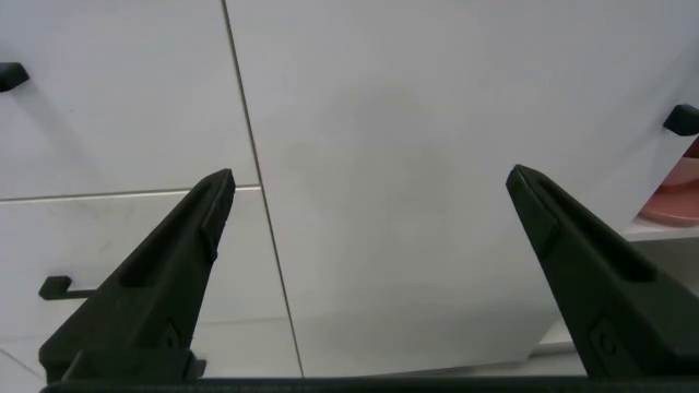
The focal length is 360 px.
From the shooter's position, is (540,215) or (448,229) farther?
(448,229)

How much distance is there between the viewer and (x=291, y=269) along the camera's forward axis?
1.252 feet

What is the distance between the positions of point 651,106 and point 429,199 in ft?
0.620

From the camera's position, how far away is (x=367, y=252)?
37.2 cm

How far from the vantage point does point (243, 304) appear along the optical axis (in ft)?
1.372

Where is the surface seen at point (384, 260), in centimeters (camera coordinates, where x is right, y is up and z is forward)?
(3.7, -6.1, 38.3)

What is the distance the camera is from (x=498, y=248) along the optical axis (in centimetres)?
39.1

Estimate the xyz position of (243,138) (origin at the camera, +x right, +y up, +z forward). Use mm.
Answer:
(-81, 49, 273)

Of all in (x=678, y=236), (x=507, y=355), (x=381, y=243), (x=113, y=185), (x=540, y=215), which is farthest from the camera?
(x=507, y=355)

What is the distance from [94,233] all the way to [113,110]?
0.139 m

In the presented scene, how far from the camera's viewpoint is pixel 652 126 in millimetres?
302

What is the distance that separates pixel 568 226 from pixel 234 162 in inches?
9.66

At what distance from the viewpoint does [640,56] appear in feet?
0.843

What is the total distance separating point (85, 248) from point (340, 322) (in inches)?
11.40

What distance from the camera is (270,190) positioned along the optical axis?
0.308 metres

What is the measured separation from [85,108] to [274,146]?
132mm

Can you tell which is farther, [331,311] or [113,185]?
[331,311]

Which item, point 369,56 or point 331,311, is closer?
point 369,56

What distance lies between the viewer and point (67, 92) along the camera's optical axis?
242 millimetres

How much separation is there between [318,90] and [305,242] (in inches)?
6.25

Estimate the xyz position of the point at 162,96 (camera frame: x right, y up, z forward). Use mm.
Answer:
(-130, 73, 248)

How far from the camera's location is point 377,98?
0.259 meters

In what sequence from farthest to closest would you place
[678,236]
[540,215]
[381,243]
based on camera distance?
[678,236] → [381,243] → [540,215]
